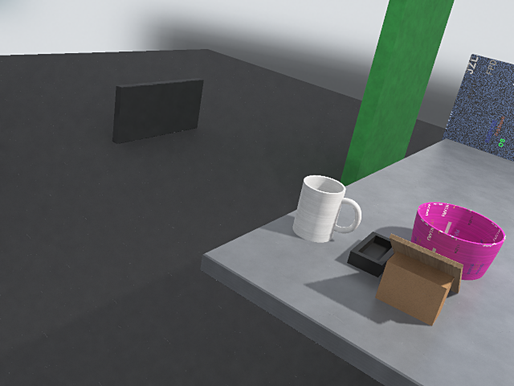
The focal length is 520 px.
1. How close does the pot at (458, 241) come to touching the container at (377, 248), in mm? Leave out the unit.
24
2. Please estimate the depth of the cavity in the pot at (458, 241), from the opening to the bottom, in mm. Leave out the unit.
67
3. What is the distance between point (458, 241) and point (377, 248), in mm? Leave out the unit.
125
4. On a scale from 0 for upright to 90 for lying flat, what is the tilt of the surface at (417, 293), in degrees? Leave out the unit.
0
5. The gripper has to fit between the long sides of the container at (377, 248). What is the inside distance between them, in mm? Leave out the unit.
34
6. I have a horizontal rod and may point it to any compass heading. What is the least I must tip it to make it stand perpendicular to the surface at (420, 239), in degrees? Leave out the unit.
7
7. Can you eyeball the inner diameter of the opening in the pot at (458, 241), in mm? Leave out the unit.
133
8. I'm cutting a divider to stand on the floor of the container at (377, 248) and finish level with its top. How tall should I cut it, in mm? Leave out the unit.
13
